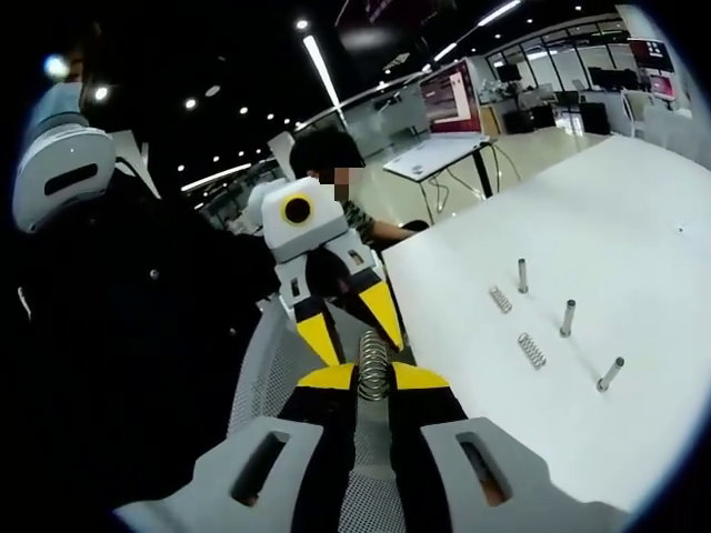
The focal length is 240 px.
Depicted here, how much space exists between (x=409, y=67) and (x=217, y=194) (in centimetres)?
500.3

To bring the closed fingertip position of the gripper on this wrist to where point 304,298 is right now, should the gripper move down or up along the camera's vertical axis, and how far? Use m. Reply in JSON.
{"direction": "up", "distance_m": 0.035}

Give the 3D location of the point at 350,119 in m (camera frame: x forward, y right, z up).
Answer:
(4.779, -0.345, 3.389)

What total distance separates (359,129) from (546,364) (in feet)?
18.685

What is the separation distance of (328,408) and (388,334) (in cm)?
7.8

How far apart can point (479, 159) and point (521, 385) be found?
32.06 inches

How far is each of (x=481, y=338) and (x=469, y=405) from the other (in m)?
0.100

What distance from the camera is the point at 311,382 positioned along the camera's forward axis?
8.6cm

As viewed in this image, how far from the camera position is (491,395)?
21.4cm

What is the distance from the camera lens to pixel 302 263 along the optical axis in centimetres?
20.6

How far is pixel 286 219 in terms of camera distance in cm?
18.8

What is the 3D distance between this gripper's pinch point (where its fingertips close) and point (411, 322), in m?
0.268

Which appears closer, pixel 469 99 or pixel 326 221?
pixel 326 221

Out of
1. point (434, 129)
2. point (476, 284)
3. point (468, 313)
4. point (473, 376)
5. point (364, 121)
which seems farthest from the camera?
point (364, 121)

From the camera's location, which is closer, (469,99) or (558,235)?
(558,235)

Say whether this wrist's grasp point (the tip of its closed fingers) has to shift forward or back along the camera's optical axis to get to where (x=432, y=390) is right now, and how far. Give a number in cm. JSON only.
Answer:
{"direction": "back", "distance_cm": 4.7}

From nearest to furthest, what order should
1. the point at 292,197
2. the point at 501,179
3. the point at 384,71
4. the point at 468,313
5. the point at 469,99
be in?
the point at 292,197
the point at 468,313
the point at 469,99
the point at 501,179
the point at 384,71

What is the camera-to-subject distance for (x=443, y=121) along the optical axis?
0.666m

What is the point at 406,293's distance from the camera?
44.7 cm

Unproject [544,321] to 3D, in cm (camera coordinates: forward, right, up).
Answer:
(24.3, 24.2, -7.8)

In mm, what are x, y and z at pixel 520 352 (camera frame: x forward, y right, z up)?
(235, 195, -112)

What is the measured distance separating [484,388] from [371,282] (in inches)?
7.86

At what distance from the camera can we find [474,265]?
40.7 centimetres

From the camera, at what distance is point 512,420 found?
0.174 meters

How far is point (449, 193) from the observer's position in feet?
8.100

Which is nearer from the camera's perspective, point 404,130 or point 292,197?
point 292,197

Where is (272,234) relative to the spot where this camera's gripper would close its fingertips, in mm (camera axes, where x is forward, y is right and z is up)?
(66, -84, 87)
